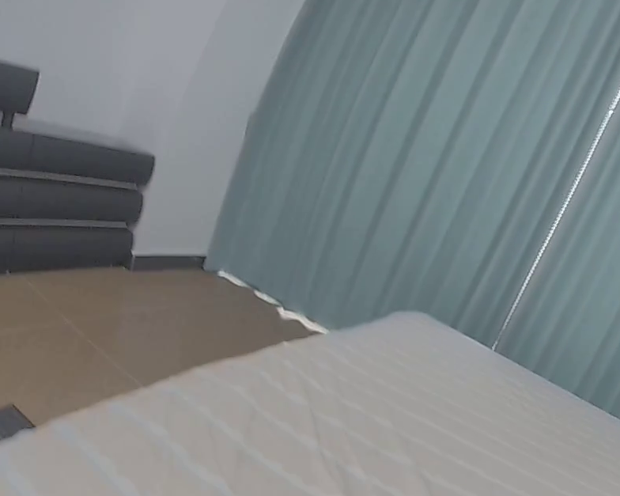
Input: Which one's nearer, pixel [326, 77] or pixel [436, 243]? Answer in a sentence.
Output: Of the two, pixel [326, 77] and pixel [436, 243], the one nearest the camera is pixel [436, 243].
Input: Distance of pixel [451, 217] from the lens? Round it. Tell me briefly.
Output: The camera sees pixel [451, 217] at a depth of 1.7 m.
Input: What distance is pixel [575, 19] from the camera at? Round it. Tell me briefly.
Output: The z-distance from the camera to pixel [575, 19] is 1.5 m.
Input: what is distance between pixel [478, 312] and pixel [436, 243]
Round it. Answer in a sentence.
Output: Taking depth into account, pixel [478, 312] and pixel [436, 243] are 0.4 m apart.
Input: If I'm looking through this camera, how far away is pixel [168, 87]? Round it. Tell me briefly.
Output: The scene depth at pixel [168, 87] is 2.0 m.
